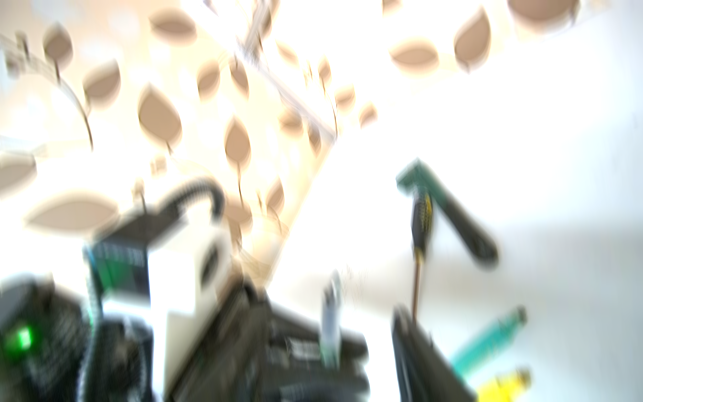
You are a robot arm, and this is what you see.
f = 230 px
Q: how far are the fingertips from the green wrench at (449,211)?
284 millimetres
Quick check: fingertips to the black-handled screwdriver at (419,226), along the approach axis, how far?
215 millimetres
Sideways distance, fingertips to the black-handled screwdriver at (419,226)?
Right: 136 millimetres
